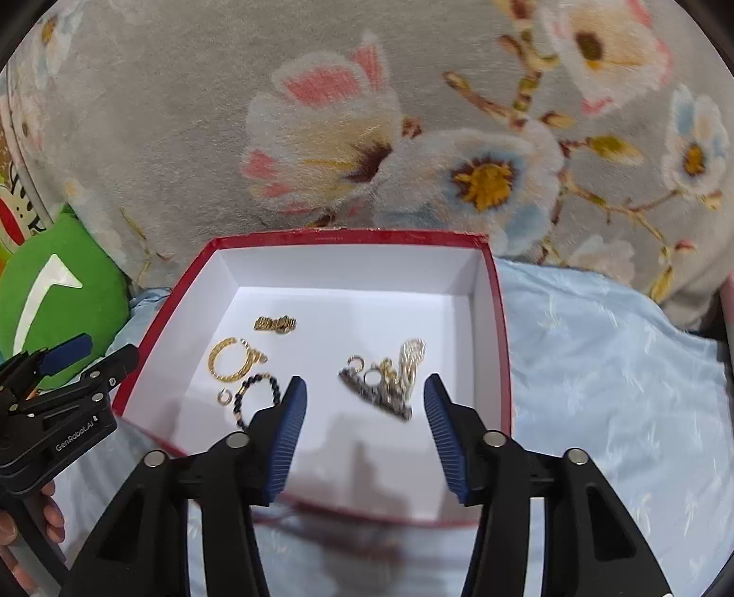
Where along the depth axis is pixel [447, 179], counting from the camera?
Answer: 27.9 centimetres
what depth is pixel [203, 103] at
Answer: 21.6 centimetres
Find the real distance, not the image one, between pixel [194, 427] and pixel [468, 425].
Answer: 30.3 centimetres
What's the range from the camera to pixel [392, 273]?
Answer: 32.8 centimetres
